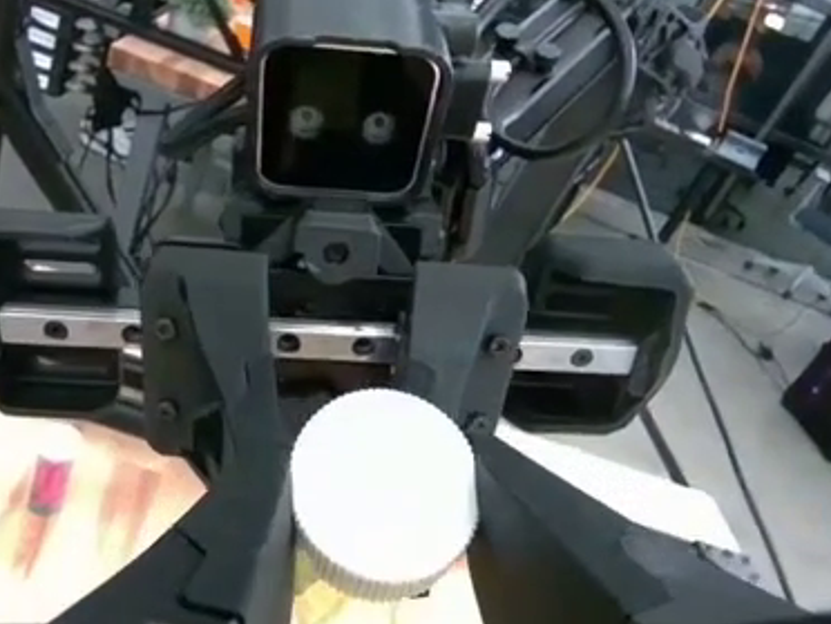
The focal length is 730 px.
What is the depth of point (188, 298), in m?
0.16
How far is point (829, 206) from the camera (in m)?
4.12
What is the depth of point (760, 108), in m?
3.88
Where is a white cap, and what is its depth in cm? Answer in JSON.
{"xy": [383, 457], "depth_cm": 9.6}
